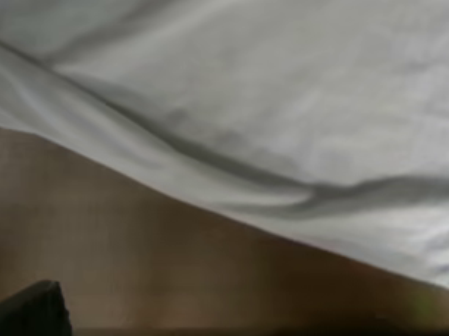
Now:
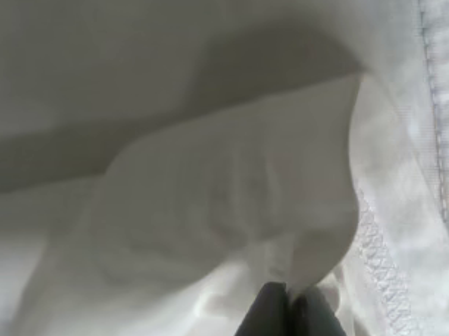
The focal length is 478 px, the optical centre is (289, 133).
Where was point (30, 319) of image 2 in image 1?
[186, 28]
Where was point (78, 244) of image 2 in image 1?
out of view
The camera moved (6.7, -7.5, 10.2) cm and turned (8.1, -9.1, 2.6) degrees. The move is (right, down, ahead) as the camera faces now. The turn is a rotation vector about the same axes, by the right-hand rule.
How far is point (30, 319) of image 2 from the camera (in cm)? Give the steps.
Match in image 1: (186, 28)
Lens distortion: small
With the camera's turn undone = (186, 28) rotated by (-8.1, 9.1, -2.6) degrees = (262, 102)
Parallax in x = 262 - 30 = 232 px
Pixels from centre = 262 - 289 = -27 px
Depth = (focal length * move right - pixels from centre * move ahead) / parallax = (478 * 6.7 - (-27) * 10.2) / 232 = (3202.6 - (-275.4)) / 232 = 3478 / 232 = 15.0 cm
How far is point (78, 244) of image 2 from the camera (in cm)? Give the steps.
Match in image 1: out of view, so can't triangulate
Depth ~ 13.2 cm
